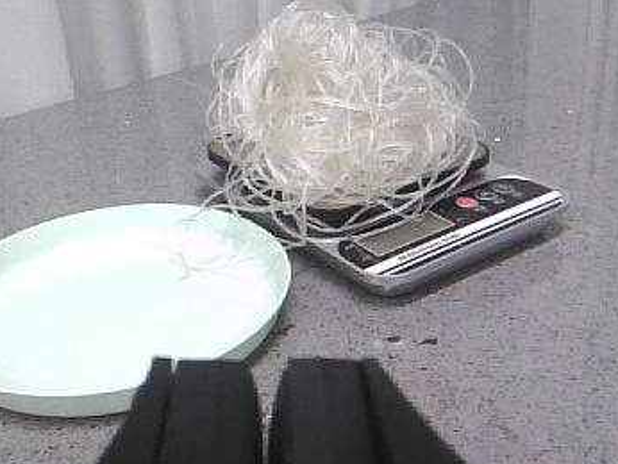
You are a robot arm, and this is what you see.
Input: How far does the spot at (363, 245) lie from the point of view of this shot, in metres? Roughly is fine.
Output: 0.47
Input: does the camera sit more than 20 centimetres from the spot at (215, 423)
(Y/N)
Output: N
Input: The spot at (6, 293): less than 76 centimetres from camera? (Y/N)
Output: Y
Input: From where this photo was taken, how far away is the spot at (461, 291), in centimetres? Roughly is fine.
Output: 46
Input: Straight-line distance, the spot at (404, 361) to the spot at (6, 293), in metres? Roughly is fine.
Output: 0.22
